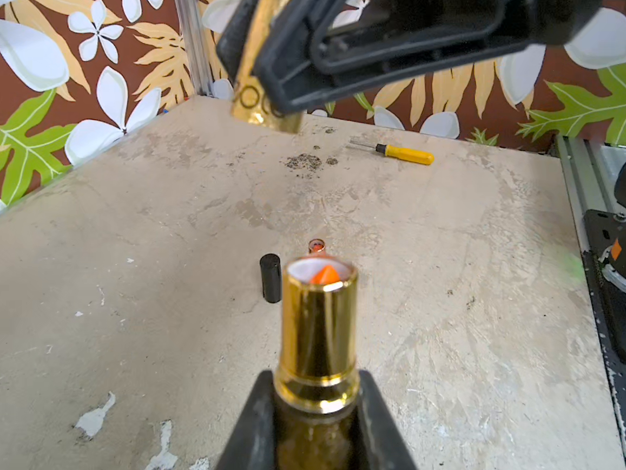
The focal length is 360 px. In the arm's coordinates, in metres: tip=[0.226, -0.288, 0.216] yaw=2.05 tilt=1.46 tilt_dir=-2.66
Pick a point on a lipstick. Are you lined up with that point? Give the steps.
Lipstick: at (317, 333)
Going straight down, the gripper lands at: (318, 392)
Gap right in the image: about 0.001 m
Gap up in the image: about -0.007 m, after correcting for the viewing angle (in raw pixels, the point is above the landing spot)
Image right, in the arm's axes = (cos(yaw), sin(yaw)) = (cos(2.05), sin(2.05)) = (-0.461, 0.887)
Image up, in the arm's axes = (-sin(yaw), cos(yaw)) = (-0.887, -0.461)
Move = gap right * image right + gap up * image up = 0.001 * (-0.461, 0.887) + (-0.007) * (-0.887, -0.461) = (0.006, 0.004) m
Goal = tip + move = (0.226, -0.288) + (0.006, 0.004) = (0.232, -0.284) m
Length of the move = sqrt(0.006^2 + 0.004^2) = 0.007 m
Lined up (within 0.02 m)? 0.007 < 0.02, so yes
